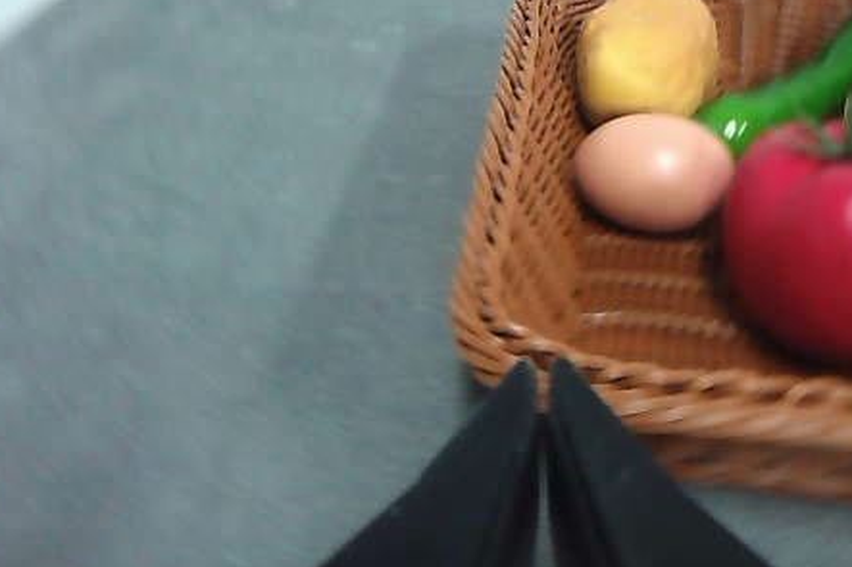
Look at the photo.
**Question:** To reach the lumpy yellow fruit at (x=647, y=50) in this image, which way should the pale brown egg at (x=654, y=170) go vertically?
**Answer:** Up.

**Question:** In terms of horizontal position, is the gripper to the right of the lumpy yellow fruit at (x=647, y=50)? Answer yes or no.
**Answer:** No.

**Question:** is the green chilli pepper at (x=818, y=70) too far away for the fingertips if they can only reach 14 centimetres? Answer yes or no.
**Answer:** Yes.

**Question:** Horizontal centring check: should the pale brown egg at (x=654, y=170) move left or right, with the camera held still?
**Answer:** Left.

